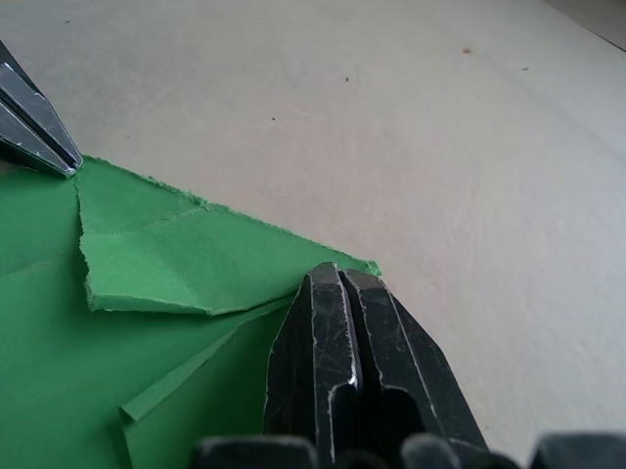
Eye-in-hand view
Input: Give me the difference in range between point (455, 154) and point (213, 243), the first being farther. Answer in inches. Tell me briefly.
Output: Seen from the camera, point (455, 154) lies further off than point (213, 243) by about 0.8 in.
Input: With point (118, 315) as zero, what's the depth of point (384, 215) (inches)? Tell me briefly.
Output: Relative to point (118, 315), point (384, 215) is further back by 0.9 in.
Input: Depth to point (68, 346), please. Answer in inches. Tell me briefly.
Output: In camera coordinates, point (68, 346) has a depth of 3.7 in.
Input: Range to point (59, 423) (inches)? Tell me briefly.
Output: In this image, the depth of point (59, 423) is roughly 3.3 in.
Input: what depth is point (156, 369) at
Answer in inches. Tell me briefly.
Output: Point (156, 369) sits 3.6 in from the camera.
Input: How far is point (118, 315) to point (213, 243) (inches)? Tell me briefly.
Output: The direct distance between point (118, 315) and point (213, 243) works out to 1.2 in.
